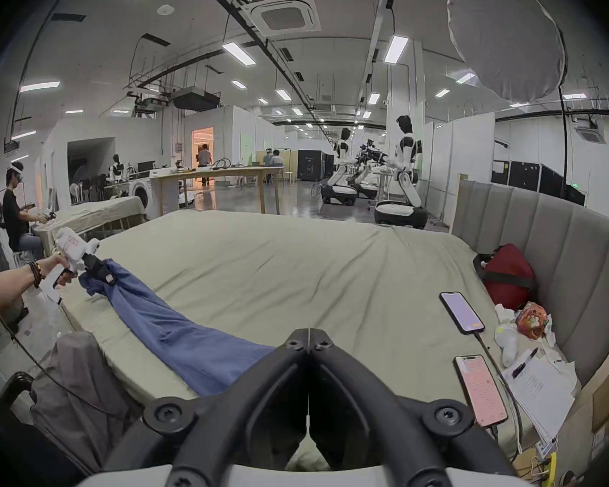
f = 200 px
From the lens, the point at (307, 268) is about 64.2 centimetres away.
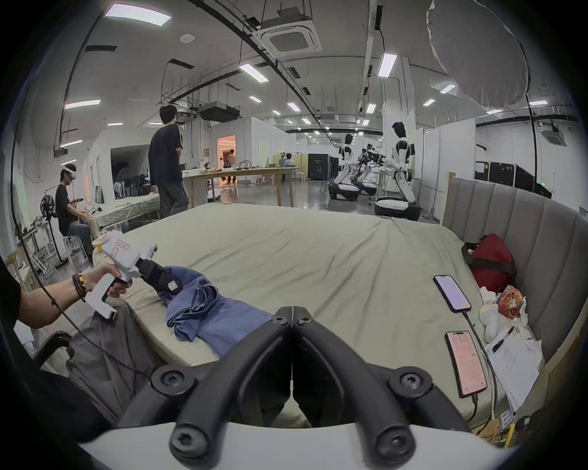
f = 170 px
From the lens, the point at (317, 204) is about 360.1 centimetres away.
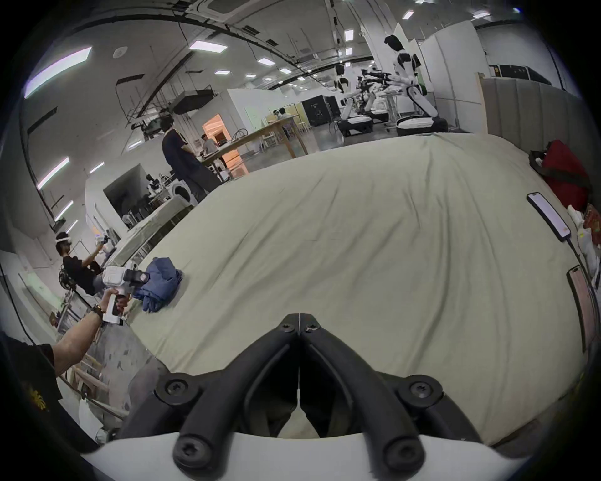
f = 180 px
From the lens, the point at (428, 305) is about 17.8 centimetres away.
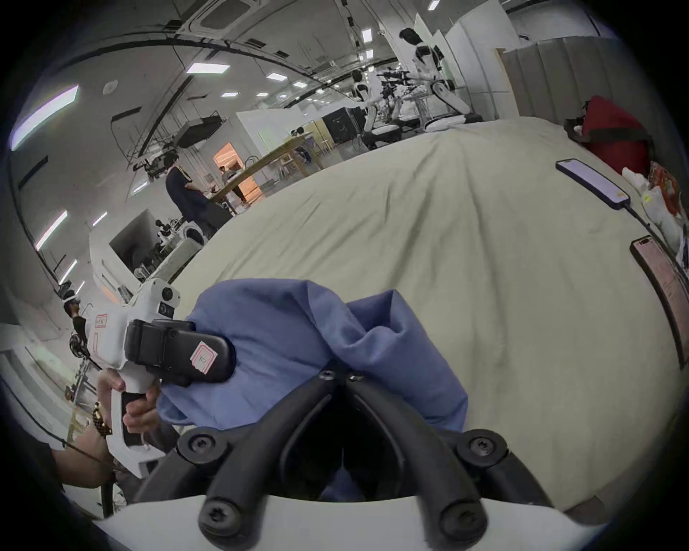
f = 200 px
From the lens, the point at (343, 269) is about 25.6 centimetres away.
